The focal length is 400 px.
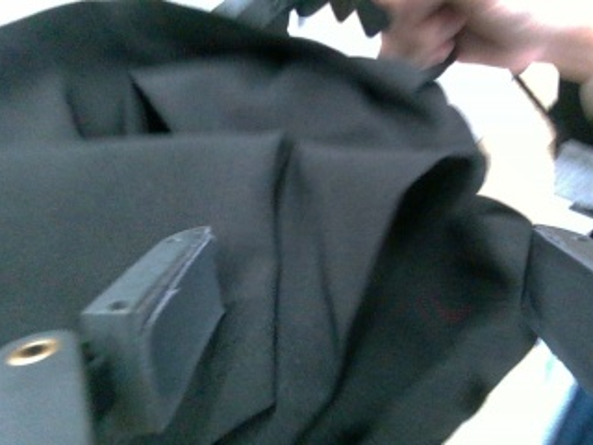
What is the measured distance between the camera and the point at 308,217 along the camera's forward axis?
0.16m

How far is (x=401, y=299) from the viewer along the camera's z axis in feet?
0.54

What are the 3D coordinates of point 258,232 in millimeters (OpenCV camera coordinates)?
(-14, 4, 156)

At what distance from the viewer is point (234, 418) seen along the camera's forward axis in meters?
0.13

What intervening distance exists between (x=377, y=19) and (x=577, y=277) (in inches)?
6.10

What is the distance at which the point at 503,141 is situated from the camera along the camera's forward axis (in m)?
0.34

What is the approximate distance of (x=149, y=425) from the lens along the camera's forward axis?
2.74 inches

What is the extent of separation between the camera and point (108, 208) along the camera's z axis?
0.485ft

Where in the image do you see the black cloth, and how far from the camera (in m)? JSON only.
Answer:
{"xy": [308, 186], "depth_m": 0.159}

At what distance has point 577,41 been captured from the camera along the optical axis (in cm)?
20.5

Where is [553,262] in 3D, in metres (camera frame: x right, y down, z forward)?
(0.056, 0.009, 0.083)

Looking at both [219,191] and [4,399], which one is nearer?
[4,399]

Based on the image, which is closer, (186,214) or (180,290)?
(180,290)

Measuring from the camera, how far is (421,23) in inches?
7.33

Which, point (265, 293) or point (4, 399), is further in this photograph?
point (265, 293)

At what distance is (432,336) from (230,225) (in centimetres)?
9.1

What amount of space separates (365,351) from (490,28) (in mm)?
164
